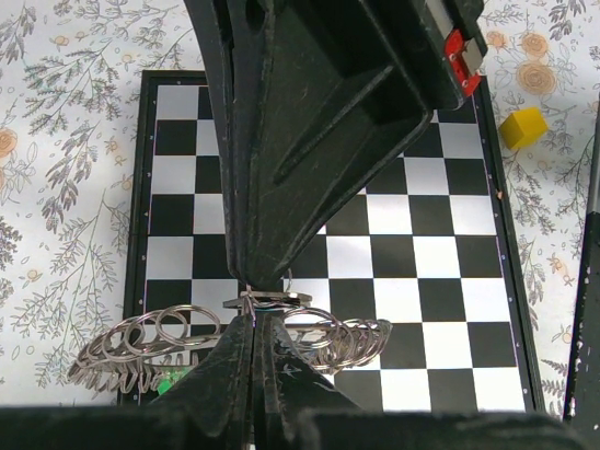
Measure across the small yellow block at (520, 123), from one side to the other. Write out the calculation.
Physical span ≈ 3.2 cm
Opposite edges: (515, 112), (531, 143)
Span in pixels = √((531 - 515)² + (143 - 112)²) = 35 px
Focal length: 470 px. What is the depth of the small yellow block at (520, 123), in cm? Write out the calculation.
Depth = focal length × physical span / span in pixels = 470 × 3.2 / 35 = 43.0 cm
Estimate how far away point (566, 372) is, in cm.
37.8
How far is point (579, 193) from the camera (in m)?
0.425
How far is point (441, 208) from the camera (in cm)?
39.2
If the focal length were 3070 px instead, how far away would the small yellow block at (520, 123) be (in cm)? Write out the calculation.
Depth = focal length × physical span / span in pixels = 3070 × 3.2 / 35 = 280.7 cm
